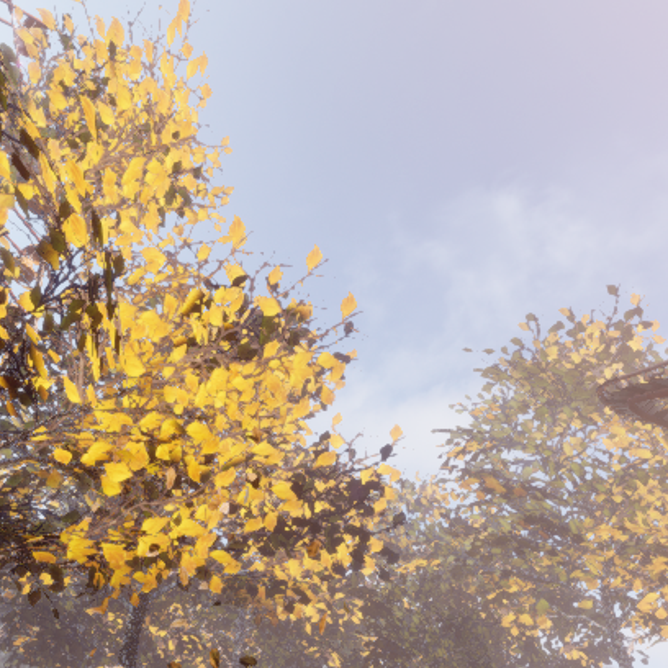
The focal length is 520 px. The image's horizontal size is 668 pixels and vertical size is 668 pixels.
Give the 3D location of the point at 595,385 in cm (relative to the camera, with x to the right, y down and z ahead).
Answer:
(2333, 515, 5135)

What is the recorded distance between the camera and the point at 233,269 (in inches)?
503

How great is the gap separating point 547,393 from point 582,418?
3.49 m

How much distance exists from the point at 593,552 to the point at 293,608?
917 inches

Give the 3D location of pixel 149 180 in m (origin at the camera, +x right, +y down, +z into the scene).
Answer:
(-3.17, -2.55, 8.92)

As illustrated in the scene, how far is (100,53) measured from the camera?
13011 millimetres

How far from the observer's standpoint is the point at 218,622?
166ft

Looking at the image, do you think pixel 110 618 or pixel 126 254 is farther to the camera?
pixel 110 618

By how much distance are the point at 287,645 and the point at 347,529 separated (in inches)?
1467

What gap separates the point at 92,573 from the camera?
1079 cm

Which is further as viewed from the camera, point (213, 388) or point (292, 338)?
point (292, 338)

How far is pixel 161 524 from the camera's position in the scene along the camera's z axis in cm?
1042

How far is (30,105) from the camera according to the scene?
11.3 metres

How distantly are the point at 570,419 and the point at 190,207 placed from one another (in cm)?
4393

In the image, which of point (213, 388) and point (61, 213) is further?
point (213, 388)

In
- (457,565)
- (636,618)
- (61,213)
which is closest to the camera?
(61,213)

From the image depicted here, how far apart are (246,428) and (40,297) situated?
6145mm

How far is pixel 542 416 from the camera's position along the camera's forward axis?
52161mm

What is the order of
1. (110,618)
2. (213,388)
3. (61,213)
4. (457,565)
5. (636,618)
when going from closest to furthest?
1. (61,213)
2. (213,388)
3. (110,618)
4. (636,618)
5. (457,565)

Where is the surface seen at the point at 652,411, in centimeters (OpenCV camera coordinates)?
(1619, 429, 2938)

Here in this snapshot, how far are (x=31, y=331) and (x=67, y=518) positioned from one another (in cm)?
795

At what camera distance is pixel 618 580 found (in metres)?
39.4

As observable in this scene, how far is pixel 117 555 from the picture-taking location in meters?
10.3
